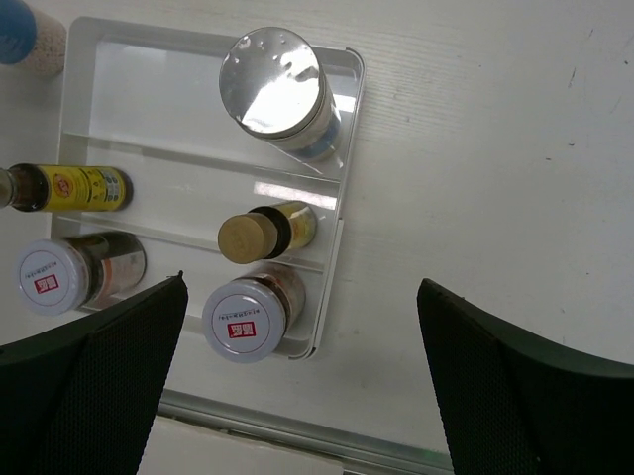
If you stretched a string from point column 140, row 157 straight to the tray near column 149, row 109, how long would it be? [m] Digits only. 0.048
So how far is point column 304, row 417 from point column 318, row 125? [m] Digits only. 0.301
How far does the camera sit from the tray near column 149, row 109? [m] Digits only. 0.373
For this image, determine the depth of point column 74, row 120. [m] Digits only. 0.364
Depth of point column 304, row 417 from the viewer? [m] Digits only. 0.400
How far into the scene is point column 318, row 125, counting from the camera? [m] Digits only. 0.235
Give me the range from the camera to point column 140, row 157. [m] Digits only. 0.380
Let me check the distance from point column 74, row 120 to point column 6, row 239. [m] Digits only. 0.164
